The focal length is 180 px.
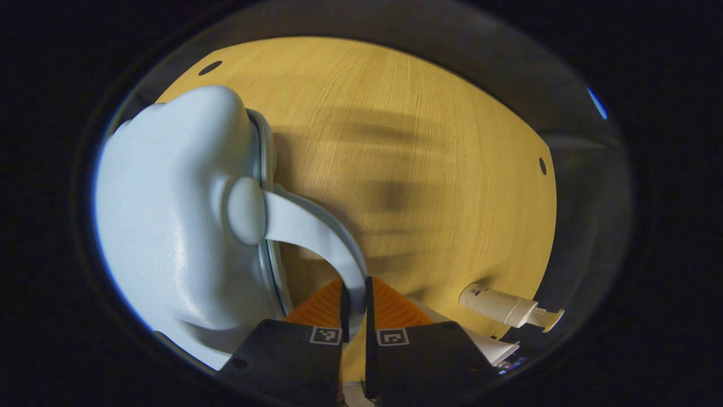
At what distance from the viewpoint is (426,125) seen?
0.204 meters

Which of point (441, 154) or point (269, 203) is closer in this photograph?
point (269, 203)

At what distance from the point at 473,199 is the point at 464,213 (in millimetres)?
29

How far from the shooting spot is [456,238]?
0.215 m

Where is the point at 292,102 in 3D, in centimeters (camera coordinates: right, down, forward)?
(-8.2, -14.3, 16.9)

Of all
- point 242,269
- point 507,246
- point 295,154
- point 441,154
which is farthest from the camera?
point 507,246

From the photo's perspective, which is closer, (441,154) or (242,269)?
(242,269)

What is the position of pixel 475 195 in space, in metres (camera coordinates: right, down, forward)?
(0.164, -0.021, 0.224)

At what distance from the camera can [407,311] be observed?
87mm

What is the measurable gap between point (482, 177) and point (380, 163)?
0.166 meters

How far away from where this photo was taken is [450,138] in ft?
0.698

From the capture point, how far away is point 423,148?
0.203m

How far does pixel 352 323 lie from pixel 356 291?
0.111ft

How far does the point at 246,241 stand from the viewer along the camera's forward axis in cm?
8.4

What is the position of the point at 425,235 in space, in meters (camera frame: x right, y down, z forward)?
(0.076, 0.037, 0.205)

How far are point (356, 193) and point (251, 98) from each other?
198mm

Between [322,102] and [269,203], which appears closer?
[269,203]

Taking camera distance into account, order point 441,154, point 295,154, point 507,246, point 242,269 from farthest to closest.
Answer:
point 507,246 → point 441,154 → point 295,154 → point 242,269

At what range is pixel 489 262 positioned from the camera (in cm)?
23.3

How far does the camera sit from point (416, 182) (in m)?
0.202

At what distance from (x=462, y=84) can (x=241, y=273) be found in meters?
0.442

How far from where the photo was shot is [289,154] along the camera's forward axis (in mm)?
170

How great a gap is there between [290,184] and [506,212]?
0.340m
